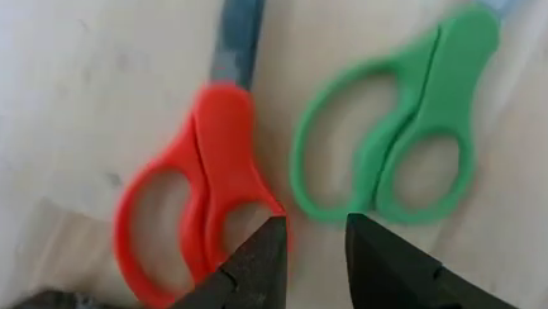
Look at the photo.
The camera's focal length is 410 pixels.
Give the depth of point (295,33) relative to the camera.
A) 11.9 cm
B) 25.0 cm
A
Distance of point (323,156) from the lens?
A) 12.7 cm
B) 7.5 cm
A
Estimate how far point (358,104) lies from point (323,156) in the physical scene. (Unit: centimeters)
1.9 cm.
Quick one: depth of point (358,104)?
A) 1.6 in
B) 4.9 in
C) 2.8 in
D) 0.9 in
B
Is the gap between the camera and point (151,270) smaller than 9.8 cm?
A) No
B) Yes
A
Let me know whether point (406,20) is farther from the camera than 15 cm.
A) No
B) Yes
A
